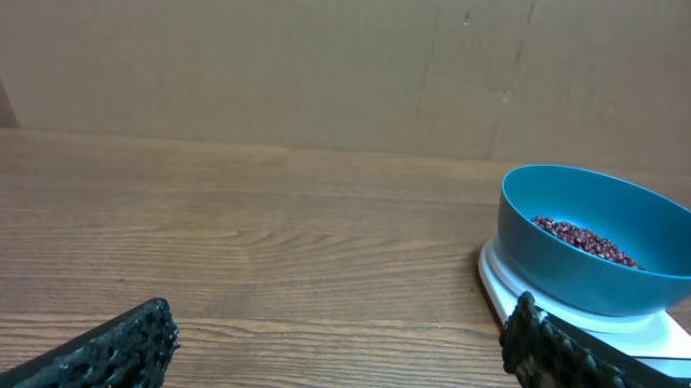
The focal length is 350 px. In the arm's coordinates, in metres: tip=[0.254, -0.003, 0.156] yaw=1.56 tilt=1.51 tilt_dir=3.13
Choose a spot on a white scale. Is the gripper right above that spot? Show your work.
White scale: pixel (646, 335)
Where the gripper would land: below the picture
Error right in the picture ≈ 0.261 m
Error up in the picture ≈ 0.125 m
Picture right, in the arm's axes = (cos(yaw), sin(yaw)) = (cos(1.56), sin(1.56)) = (0.011, 1.000)
Picture up, in the arm's axes = (-sin(yaw), cos(yaw)) = (-1.000, 0.011)
Move = error right × picture right + error up × picture up = 0.261 × (0.011, 1.000) + 0.125 × (-1.000, 0.011) = (-0.122, 0.262) m
New position = tip + move = (0.254, -0.003) + (-0.122, 0.262) = (0.132, 0.259) m
Distance to move = √((-0.122)² + 0.262²) = 0.289 m
Lined up (within 0.02 m)? 0.289 ≥ 0.02, so no
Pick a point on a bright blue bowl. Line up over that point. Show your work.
Bright blue bowl: pixel (572, 194)
Where the gripper would land: below the picture
Error right in the picture ≈ 0.251 m
Error up in the picture ≈ 0.260 m
Picture right, in the arm's axes = (cos(yaw), sin(yaw)) = (cos(1.56), sin(1.56)) = (0.011, 1.000)
Picture up, in the arm's axes = (-sin(yaw), cos(yaw)) = (-1.000, 0.011)
Move = error right × picture right + error up × picture up = 0.251 × (0.011, 1.000) + 0.260 × (-1.000, 0.011) = (-0.257, 0.254) m
New position = tip + move = (0.254, -0.003) + (-0.257, 0.254) = (-0.003, 0.251) m
Distance to move = √((-0.257)² + 0.254²) = 0.361 m
Lined up to begin with (within 0.02 m)? 0.361 ≥ 0.02, so no
